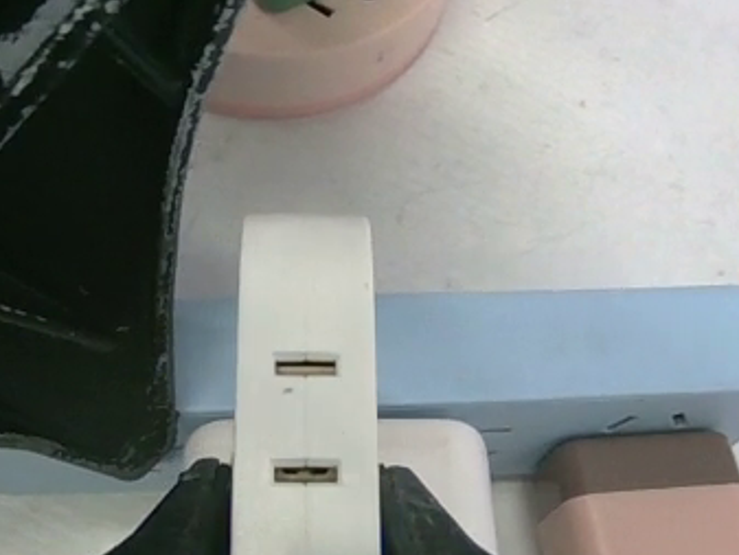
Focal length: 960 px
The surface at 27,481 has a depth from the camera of 8 inches.
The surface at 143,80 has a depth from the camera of 5 inches.
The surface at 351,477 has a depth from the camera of 4 inches.
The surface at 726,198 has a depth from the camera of 11 inches.
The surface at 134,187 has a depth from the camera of 5 inches.
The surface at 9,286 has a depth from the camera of 5 inches.
